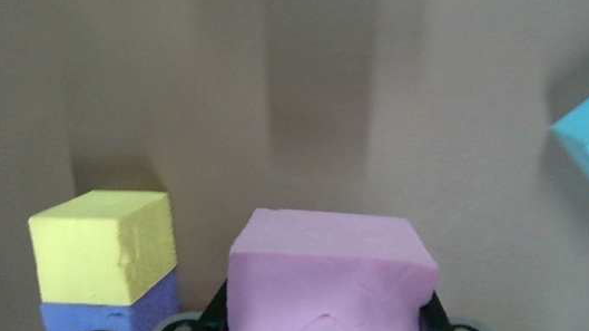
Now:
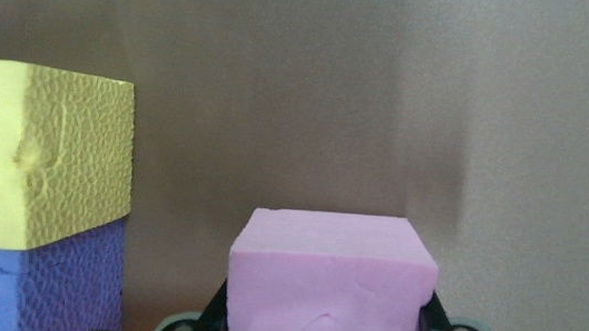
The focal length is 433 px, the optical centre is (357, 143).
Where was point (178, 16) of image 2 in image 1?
[187, 152]
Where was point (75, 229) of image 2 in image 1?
[150, 285]
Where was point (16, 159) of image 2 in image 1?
[118, 264]
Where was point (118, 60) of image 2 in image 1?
[157, 180]
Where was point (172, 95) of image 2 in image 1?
[190, 198]
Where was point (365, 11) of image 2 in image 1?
[296, 143]
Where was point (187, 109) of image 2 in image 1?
[200, 205]
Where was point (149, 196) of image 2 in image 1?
[186, 254]
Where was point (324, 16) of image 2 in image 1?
[272, 147]
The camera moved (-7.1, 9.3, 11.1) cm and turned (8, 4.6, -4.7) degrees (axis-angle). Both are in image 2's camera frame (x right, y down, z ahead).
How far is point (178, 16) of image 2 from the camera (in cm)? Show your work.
Same point in image 1: (187, 152)
Lens distortion: small
With the camera's turn undone = (187, 152) rotated by (-8, -4.6, 4.7) degrees = (141, 198)
Disparity in y = 198 - 16 = 182 px
Pixels from centre = 198 - 143 = 55 px
Depth = (focal length * move down - pixels from centre * move ahead) / disparity = (433 * 9.3 - 55 * 11.1) / 182 = (4026.9 - 610.5) / 182 = 3416.4 / 182 = 18.8 cm
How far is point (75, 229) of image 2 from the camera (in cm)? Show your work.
Same point in image 1: (150, 285)
Lens distortion: small
With the camera's turn undone = (150, 285) rotated by (-8, -4.6, 4.7) degrees = (77, 343)
Disparity in y = 343 - 229 = 114 px
Pixels from centre = 343 - 143 = 200 px
Depth = (focal length * move down - pixels from centre * move ahead) / disparity = (433 * 9.3 - 200 * 11.1) / 114 = (4026.9 - 2220) / 114 = 1806.9 / 114 = 15.9 cm
